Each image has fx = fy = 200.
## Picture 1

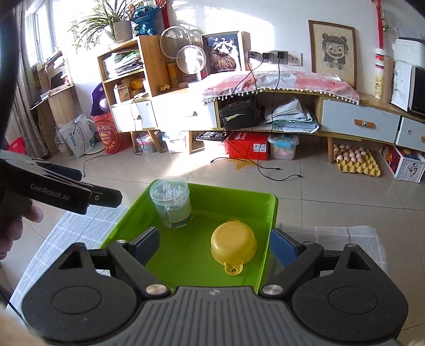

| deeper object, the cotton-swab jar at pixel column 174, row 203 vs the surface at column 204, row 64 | the surface at column 204, row 64 |
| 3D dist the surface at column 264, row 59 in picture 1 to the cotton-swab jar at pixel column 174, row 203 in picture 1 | 102.5 centimeters |
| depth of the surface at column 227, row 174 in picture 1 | 104.6 centimeters |
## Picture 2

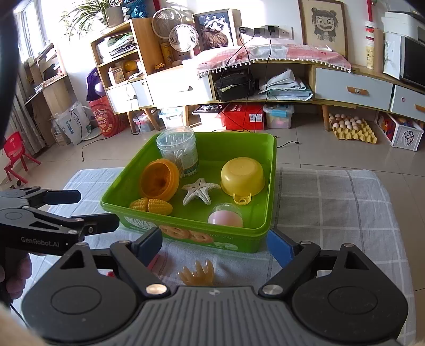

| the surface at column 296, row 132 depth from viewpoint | 101.3 centimeters |
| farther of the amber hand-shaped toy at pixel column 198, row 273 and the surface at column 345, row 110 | the surface at column 345, row 110 |
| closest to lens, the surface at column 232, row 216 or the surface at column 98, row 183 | the surface at column 232, row 216 |
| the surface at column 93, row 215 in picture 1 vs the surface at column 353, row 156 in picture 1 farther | the surface at column 353, row 156 in picture 1 |
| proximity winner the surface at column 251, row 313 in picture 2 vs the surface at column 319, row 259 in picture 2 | the surface at column 251, row 313 in picture 2 |
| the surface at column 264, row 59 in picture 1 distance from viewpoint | 93.7 centimeters |
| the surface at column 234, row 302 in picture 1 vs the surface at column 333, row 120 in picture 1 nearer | the surface at column 234, row 302 in picture 1 |
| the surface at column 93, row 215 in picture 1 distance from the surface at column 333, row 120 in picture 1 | 103.9 centimeters |
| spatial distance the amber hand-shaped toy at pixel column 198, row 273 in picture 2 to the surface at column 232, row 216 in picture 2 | 7.9 centimeters |
